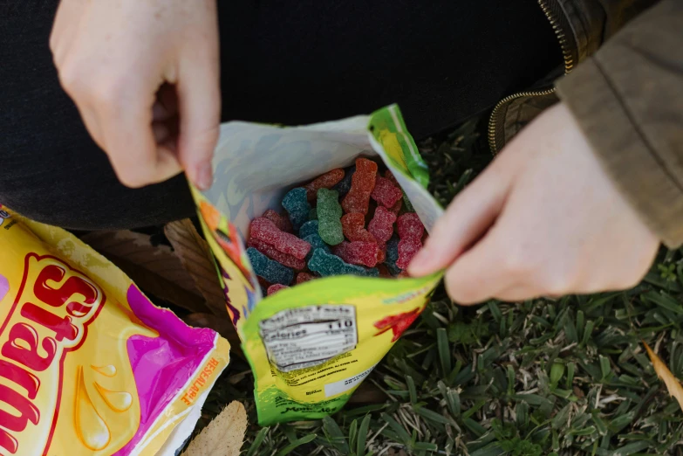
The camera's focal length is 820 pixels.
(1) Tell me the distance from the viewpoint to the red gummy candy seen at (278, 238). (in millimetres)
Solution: Approx. 324 millimetres.
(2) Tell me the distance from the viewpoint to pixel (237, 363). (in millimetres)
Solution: Approx. 390 millimetres.
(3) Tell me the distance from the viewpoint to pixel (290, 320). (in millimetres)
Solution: Approx. 260 millimetres.
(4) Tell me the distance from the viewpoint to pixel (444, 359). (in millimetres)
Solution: Approx. 379 millimetres.
